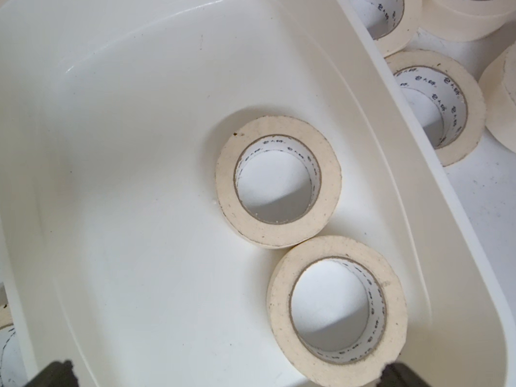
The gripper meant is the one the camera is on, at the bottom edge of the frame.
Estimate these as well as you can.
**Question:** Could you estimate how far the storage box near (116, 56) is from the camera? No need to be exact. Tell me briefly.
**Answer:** 374 millimeters, roughly.

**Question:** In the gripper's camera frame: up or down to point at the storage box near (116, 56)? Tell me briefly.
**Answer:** Move the hand up.

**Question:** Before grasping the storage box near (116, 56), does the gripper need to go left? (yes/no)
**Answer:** yes

